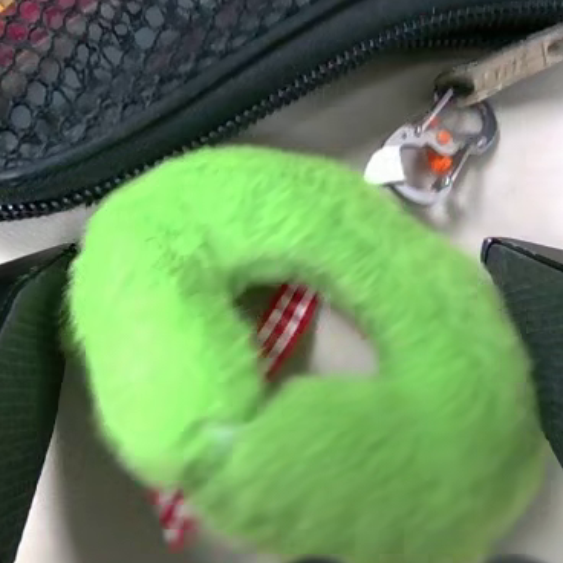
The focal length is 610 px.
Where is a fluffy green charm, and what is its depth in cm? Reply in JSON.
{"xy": [404, 467], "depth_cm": 7.3}
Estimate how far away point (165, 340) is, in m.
0.077
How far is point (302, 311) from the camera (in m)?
0.099
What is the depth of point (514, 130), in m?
0.116
